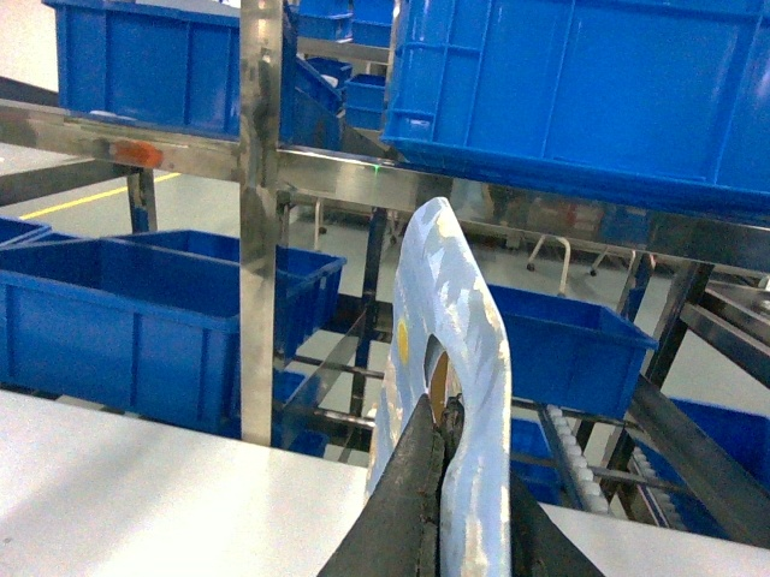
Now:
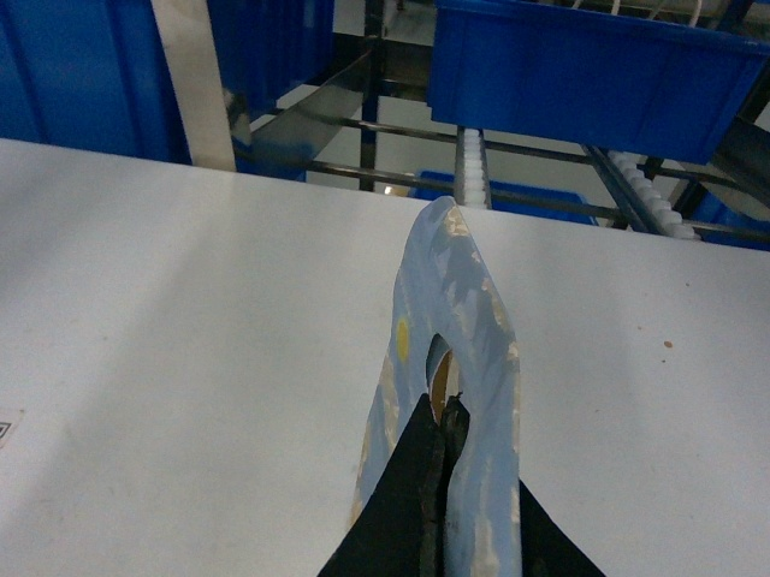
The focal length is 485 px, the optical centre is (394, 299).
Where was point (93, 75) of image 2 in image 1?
[181, 371]
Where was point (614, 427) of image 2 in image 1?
out of view
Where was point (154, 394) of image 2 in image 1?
out of view
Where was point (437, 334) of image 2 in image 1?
on the gripper
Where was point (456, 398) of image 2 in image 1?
on the gripper
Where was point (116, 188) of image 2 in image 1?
[189, 458]
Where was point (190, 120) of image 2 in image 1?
[246, 415]
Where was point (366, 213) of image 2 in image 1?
[356, 485]
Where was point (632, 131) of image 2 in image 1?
[562, 392]
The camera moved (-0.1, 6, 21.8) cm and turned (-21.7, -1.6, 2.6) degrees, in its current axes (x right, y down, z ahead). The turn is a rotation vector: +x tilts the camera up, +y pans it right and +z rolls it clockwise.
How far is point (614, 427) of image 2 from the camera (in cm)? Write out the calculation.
Match in image 1: out of view, so can't triangulate
Estimated depth ≈ 25.9 cm
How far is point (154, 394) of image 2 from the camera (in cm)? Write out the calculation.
Match in image 1: out of view, so can't triangulate
Estimated depth ≈ 25.1 cm
